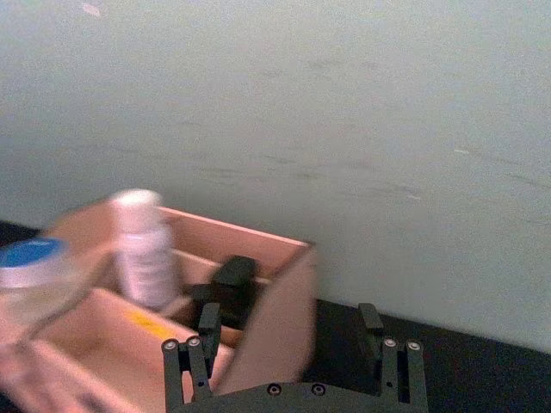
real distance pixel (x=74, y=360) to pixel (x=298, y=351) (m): 0.202
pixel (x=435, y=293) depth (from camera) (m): 0.385
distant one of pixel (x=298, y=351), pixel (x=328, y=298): pixel (x=328, y=298)
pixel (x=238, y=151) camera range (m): 0.422
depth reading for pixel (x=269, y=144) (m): 0.400
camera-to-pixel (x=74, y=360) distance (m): 0.299
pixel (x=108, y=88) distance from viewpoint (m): 0.470
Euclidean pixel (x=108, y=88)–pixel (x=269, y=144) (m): 0.253
